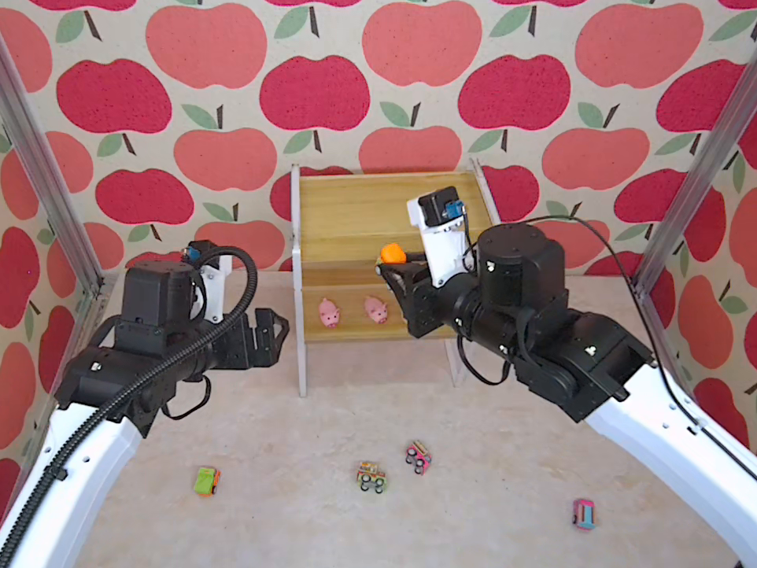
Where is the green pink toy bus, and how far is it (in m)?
(369, 477), 0.915 m
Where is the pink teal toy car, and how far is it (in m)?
(585, 516), 0.875 m
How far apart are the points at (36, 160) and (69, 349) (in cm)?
37.6
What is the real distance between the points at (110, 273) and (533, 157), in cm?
90.2
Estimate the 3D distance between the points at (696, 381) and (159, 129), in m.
1.10
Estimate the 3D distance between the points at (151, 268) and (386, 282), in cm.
26.3
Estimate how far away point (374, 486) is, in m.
0.92
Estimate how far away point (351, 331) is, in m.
0.94
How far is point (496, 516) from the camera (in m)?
0.91
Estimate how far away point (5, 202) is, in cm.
96.4
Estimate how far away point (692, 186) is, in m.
1.06
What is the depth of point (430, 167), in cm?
107.8
